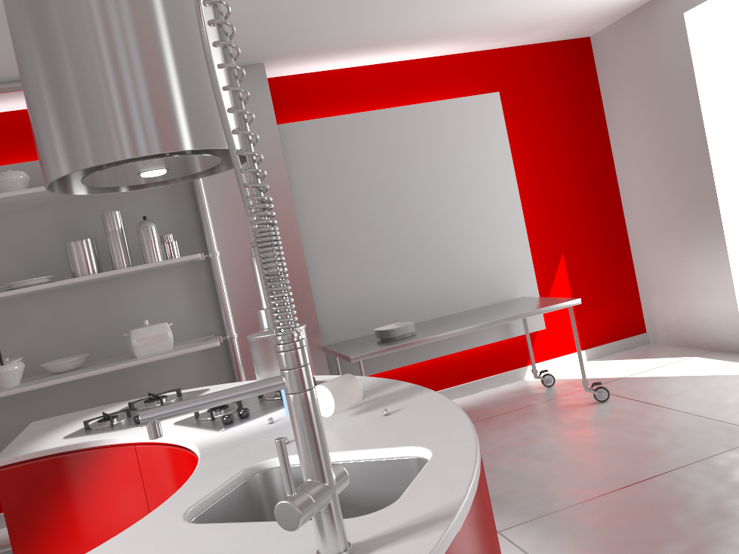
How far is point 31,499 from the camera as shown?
202cm

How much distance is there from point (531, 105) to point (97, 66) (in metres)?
4.18

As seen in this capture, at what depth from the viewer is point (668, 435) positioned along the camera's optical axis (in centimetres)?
350

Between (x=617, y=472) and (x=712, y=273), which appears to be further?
(x=712, y=273)

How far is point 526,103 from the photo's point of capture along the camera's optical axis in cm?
536

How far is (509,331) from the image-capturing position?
16.2ft

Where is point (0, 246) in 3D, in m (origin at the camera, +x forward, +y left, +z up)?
(4.00, 2.21, 0.18)

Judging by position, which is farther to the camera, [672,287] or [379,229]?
[672,287]

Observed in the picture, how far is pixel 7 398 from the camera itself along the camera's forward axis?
3996 mm

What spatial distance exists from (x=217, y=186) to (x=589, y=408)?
108 inches

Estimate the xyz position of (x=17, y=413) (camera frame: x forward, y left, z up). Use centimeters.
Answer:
(401, 211, -82)

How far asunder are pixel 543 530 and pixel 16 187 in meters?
3.19

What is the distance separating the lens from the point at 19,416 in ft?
13.2

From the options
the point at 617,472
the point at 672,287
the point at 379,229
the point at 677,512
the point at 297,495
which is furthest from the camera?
the point at 672,287

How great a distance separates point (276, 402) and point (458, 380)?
11.0 ft

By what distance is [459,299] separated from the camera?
4.84m

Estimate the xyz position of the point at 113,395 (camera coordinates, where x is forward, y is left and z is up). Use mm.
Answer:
(4167, 1596, -737)

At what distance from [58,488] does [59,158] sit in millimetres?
988

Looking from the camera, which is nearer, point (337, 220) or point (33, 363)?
point (33, 363)

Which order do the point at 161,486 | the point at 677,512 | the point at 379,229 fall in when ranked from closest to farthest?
the point at 161,486 → the point at 677,512 → the point at 379,229

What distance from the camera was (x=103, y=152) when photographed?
72.1 inches

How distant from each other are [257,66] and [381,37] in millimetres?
838

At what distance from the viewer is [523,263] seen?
16.4ft
